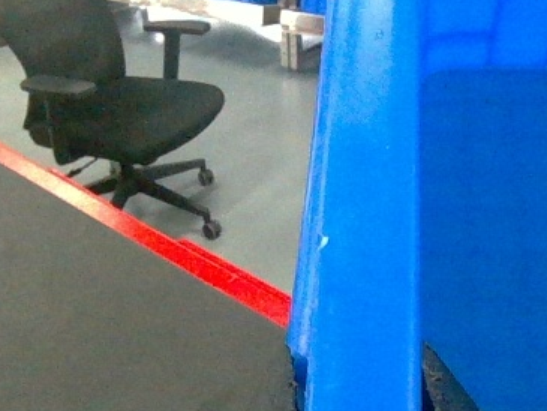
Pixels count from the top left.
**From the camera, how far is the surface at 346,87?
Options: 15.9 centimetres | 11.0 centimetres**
11.0 centimetres

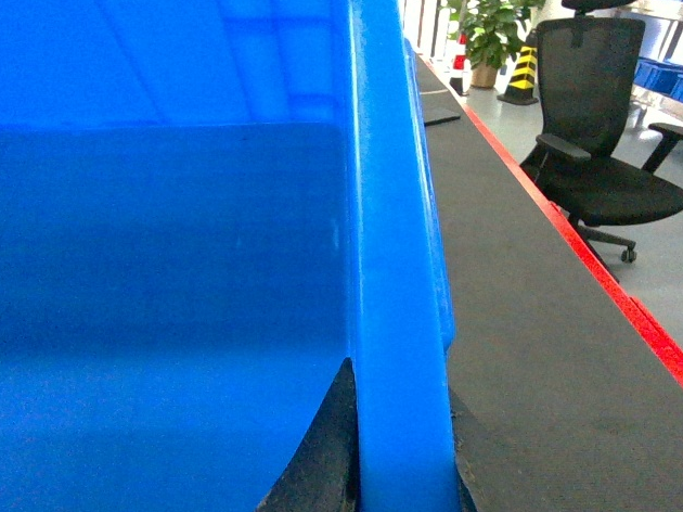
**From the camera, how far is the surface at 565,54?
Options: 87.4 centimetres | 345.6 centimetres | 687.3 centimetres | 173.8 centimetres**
173.8 centimetres

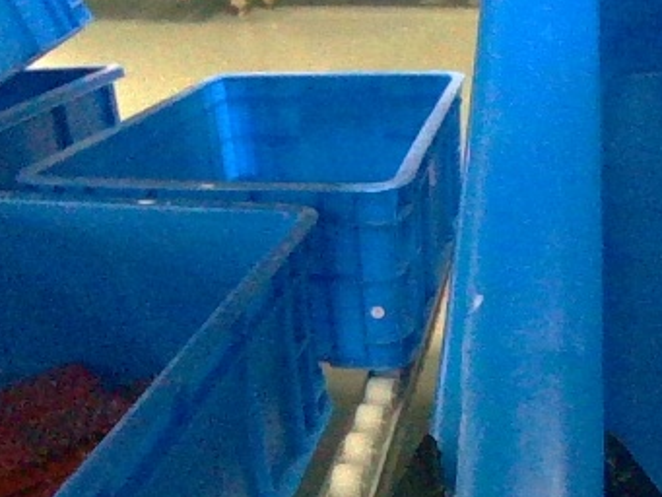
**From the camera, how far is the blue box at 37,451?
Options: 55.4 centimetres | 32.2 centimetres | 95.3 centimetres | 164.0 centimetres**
55.4 centimetres

